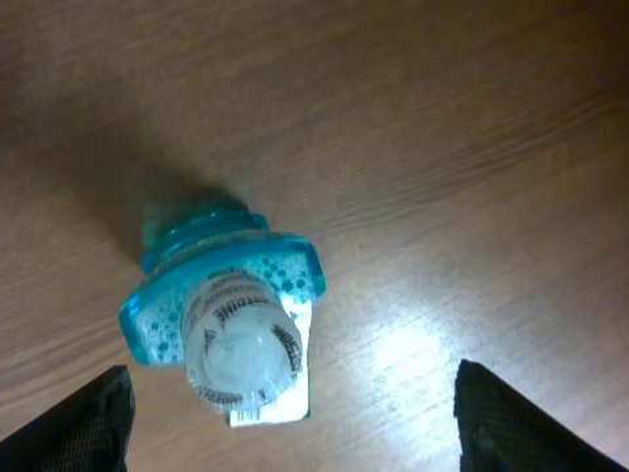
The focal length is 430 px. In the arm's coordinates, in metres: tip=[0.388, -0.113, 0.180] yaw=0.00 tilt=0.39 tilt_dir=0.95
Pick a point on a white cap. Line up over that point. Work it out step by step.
White cap: at (235, 344)
Going straight down, the gripper lands at: (267, 367)
Error right in the image ≈ -0.008 m
Error up in the image ≈ 0.006 m
Image right, in the arm's axes = (cos(yaw), sin(yaw)) = (cos(0.00), sin(0.00)) = (1.000, 0.000)
Image up, in the arm's axes = (-sin(yaw), cos(yaw)) = (0.000, 1.000)
Move = error right · image right + error up · image up = -0.008 · (1.000, 0.000) + 0.006 · (0.000, 1.000) = (-0.008, 0.006) m
Target = tip + move = (0.388, -0.113) + (-0.008, 0.006) = (0.380, -0.107) m
Length of the move = √((-0.008)² + 0.006²) = 0.010 m
Lined up before moving (within 0.02 m)? 0.010 < 0.02, so yes
